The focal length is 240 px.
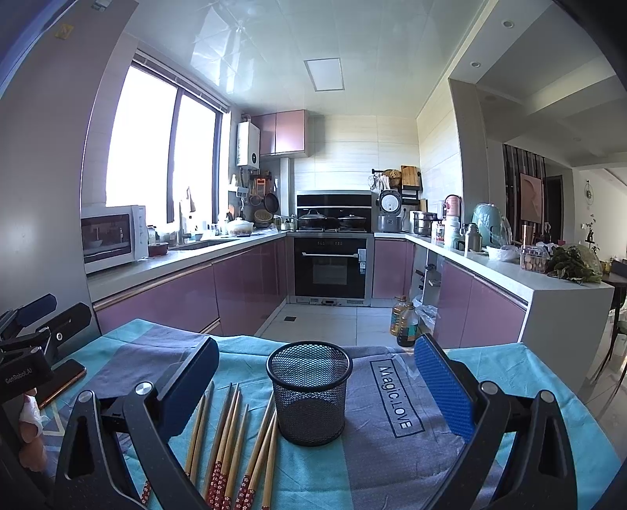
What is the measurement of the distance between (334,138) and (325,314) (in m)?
2.088

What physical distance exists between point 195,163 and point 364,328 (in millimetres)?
2172

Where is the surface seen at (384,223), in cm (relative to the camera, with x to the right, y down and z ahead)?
(72.3, -50.1, 240.1)

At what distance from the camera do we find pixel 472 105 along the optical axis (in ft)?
4.151

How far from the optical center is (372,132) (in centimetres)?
254.5

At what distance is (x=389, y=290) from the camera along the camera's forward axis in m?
2.433

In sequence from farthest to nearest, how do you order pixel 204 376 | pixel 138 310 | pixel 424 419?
pixel 138 310, pixel 424 419, pixel 204 376

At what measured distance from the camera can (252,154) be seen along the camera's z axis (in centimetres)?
240.8

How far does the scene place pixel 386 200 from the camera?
2544 mm

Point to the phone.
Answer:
(65, 381)

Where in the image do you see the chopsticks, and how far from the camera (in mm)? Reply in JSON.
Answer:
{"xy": [230, 442], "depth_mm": 201}

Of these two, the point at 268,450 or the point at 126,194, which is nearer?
the point at 268,450

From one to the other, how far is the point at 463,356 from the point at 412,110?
2.829 metres

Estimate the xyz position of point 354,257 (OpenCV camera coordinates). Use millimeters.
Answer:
(398, -138, 2415)

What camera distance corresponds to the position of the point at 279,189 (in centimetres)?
287.7

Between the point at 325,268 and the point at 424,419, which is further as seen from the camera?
the point at 325,268

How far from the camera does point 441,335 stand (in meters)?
1.229

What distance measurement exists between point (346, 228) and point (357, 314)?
0.907 meters

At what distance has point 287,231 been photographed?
98.49 inches
